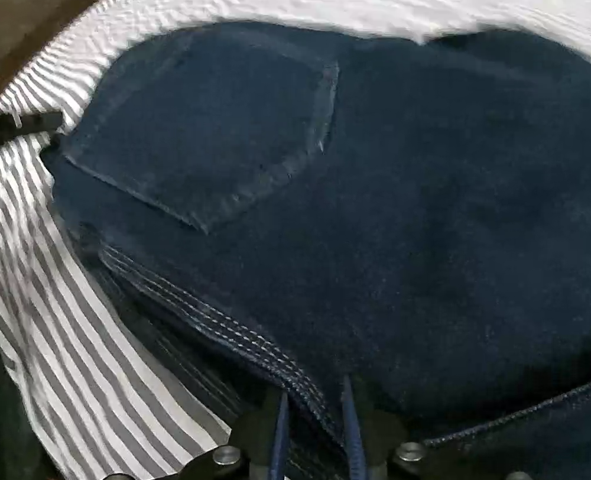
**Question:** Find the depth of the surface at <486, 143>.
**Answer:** about 161 millimeters

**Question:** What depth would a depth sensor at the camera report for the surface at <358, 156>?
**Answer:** about 179 millimeters

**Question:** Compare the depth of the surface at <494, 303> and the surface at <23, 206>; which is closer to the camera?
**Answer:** the surface at <494, 303>

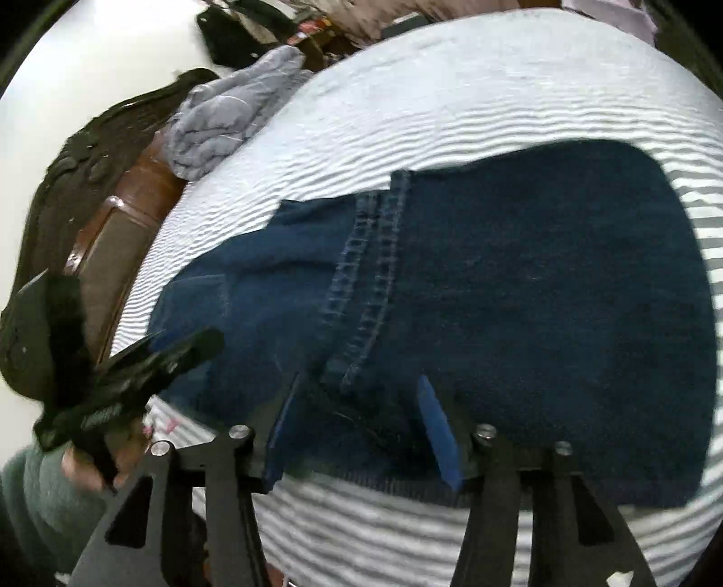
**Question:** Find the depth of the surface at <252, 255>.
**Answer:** about 286 millimeters

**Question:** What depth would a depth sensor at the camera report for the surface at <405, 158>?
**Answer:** about 261 millimeters

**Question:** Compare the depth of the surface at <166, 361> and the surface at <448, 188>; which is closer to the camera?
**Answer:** the surface at <166, 361>

